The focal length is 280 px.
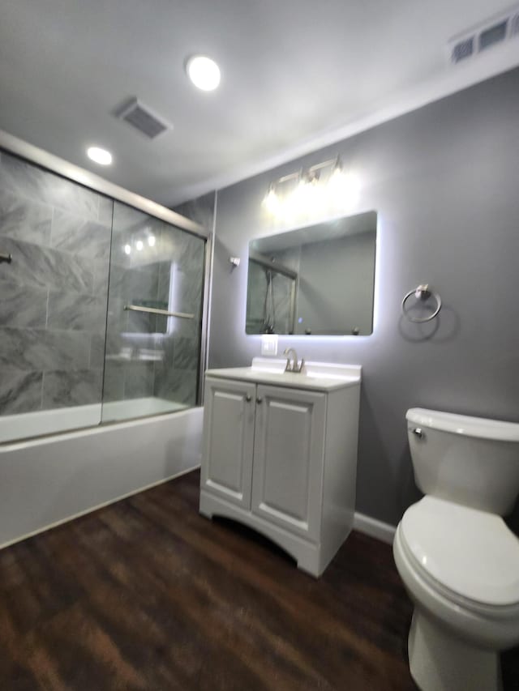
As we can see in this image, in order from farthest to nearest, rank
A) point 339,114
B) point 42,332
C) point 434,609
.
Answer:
point 42,332, point 339,114, point 434,609

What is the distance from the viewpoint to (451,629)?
0.70 meters

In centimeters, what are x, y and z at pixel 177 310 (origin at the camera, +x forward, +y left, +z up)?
(251, 74, 31)

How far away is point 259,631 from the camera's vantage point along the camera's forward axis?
0.95 m

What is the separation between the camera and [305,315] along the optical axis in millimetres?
1837

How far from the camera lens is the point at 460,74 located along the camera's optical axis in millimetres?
1303

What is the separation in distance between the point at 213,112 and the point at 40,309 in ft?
5.79

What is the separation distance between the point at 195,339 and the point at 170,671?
74.8 inches

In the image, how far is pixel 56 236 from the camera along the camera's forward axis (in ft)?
6.79

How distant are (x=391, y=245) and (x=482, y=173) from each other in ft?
1.49

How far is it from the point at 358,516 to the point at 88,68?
2675mm

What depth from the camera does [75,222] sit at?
2.11m

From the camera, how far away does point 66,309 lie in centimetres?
215

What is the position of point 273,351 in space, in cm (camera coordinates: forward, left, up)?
(192, -10, -4)

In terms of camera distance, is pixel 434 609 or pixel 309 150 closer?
pixel 434 609

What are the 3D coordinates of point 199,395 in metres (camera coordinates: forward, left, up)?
(2.33, 0.50, -0.42)

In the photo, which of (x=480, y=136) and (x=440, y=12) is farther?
(x=480, y=136)

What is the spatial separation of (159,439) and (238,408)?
78cm

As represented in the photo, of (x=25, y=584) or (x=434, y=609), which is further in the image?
(x=25, y=584)

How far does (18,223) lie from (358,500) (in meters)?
2.78

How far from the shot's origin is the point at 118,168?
2178mm

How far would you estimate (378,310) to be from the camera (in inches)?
59.9

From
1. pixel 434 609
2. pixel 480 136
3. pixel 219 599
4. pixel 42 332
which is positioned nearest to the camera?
pixel 434 609
